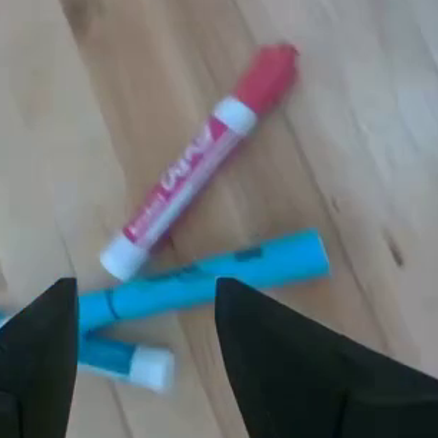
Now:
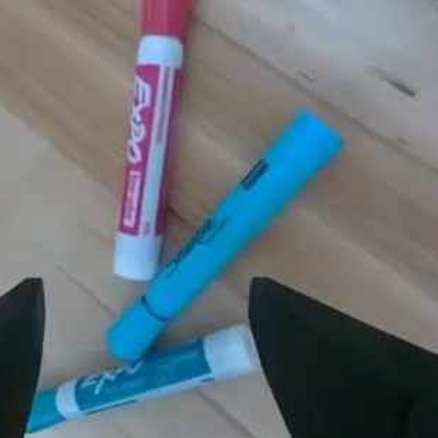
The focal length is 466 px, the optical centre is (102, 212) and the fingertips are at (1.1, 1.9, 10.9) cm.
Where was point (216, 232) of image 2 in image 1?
[195, 278]
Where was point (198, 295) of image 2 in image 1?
[153, 314]
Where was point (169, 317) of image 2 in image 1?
[122, 317]
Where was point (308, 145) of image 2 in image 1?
[301, 256]
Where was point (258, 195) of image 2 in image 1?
[242, 270]
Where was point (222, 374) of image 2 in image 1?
[136, 380]
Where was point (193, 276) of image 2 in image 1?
[158, 300]
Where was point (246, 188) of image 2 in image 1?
[237, 260]
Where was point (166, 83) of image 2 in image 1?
[226, 146]
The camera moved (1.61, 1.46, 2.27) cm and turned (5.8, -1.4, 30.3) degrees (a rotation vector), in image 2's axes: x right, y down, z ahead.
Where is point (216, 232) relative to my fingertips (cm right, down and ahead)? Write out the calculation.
Same point in image 1: (195, 278)
Lens distortion: small
Corrected for the turn = (195, 278) rotated by (-5.8, 1.4, -30.3) degrees = (241, 265)
Shift in y = 265 - 232 = 33 px
Pixels from centre = 265 - 212 = 53 px
Depth = (focal length * move down - pixels from centre * move ahead) / shift = (466 * 1.46 - 53 * 2.27) / 33 = (680.36 - 120.31) / 33 = 560.05 / 33 = 17.0 cm
Right of the camera = (x - centre x) * depth / focal length = (216 - 102) * 17.0 / 466 = 4.2 cm
Down from the camera = (y - centre y) * depth / focal length = (232 - 212) * 17.0 / 466 = 0.7 cm
From the fingertips = (right, down, depth) - fingertips = (4.2, 0.7, 17.0) - (1.1, 1.9, 10.9) = (3.1, -1.2, 6.1) cm
Between the fingers? no
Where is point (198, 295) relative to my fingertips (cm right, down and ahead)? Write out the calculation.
Same point in image 1: (153, 314)
Lens distortion: small
Corrected for the turn = (153, 314) rotated by (-5.8, 1.4, -30.3) degrees = (224, 319)
Shift in x = 224 - 198 = 26 px
Pixels from centre = 224 - 102 = 122 px
Depth = (focal length * move right - pixels from centre * move ahead) / shift = (466 * 1.61 - 122 * 2.27) / 26 = (750.26 - 276.94) / 26 = 473.32 / 26 = 18.2 cm
Right of the camera = (x - centre x) * depth / focal length = (198 - 102) * 18.2 / 466 = 3.7 cm
Down from the camera = (y - centre y) * depth / focal length = (295 - 212) * 18.2 / 466 = 3.2 cm
From the fingertips = (right, down, depth) - fingertips = (3.7, 3.2, 18.2) - (1.1, 1.9, 10.9) = (2.6, 1.3, 7.3) cm
Between the fingers? no
